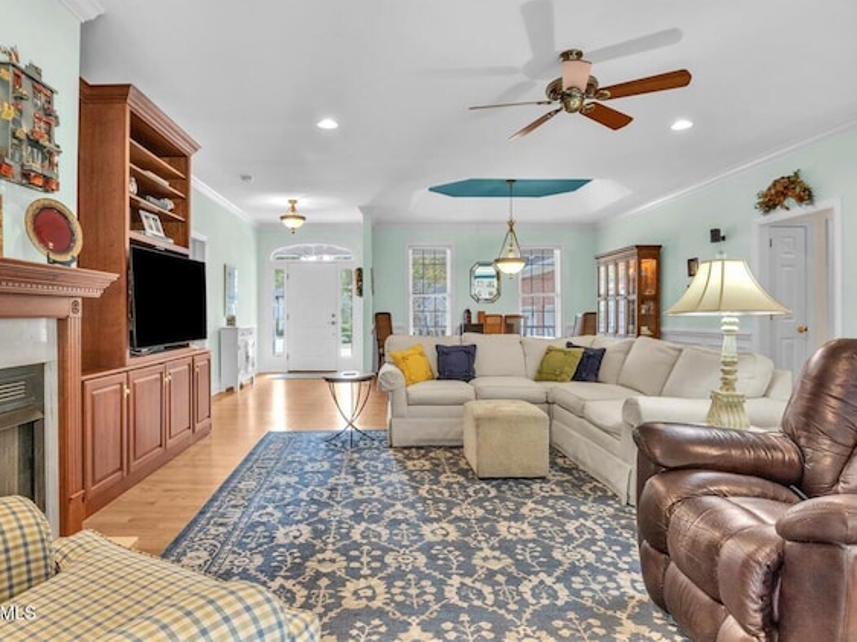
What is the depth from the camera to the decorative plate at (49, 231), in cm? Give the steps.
Edges: (53, 199), (53, 262)
Real span parallel to the image plane ≈ 30.3 cm
Span in the image = 262 − 199 = 63 px
Focal length ≈ 530 px
Depth = focal length × real span / span in the image = 530 × 30.3 / 63 = 254.9 cm
